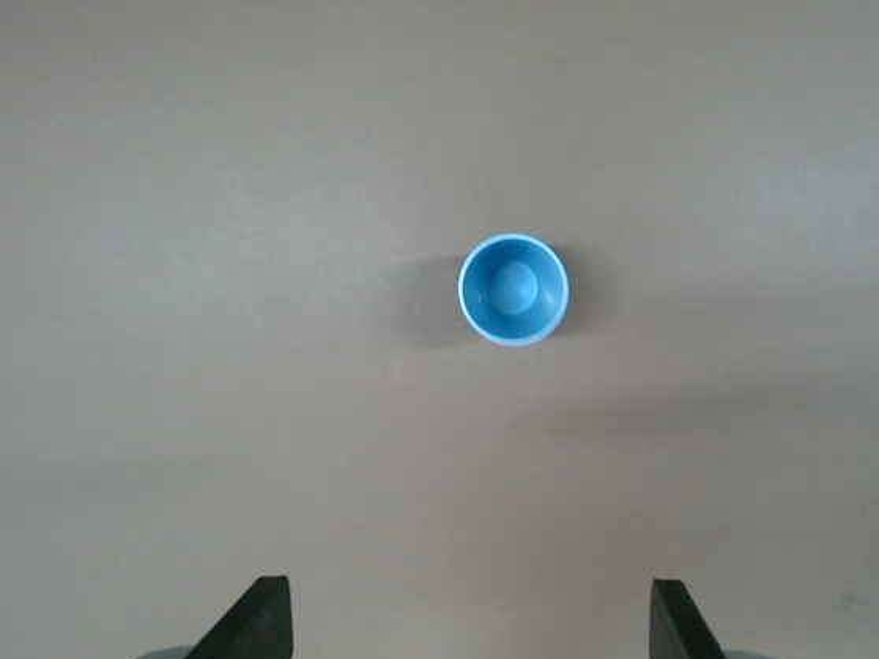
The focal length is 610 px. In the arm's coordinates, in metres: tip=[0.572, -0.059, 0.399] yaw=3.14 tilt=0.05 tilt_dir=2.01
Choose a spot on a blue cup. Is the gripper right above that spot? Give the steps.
Blue cup: pixel (512, 279)
Going straight down, the gripper lands at: (488, 397)
Offset right in the picture ≈ 0.024 m
Offset up in the picture ≈ 0.103 m
Picture right, in the arm's axes = (cos(yaw), sin(yaw)) = (cos(3.14), sin(3.14)) = (-1.000, 0.002)
Picture up, in the arm's axes = (-sin(yaw), cos(yaw)) = (-0.002, -1.000)
Move = offset right * picture right + offset up * picture up = 0.024 * (-1.000, 0.002) + 0.103 * (-0.002, -1.000) = (-0.024, -0.103) m
New position = tip + move = (0.572, -0.059) + (-0.024, -0.103) = (0.548, -0.162) m
Length of the move = sqrt((-0.024)^2 + (-0.103)^2) = 0.106 m
Lined up (within 0.02 m)? 0.106 >= 0.02, so no
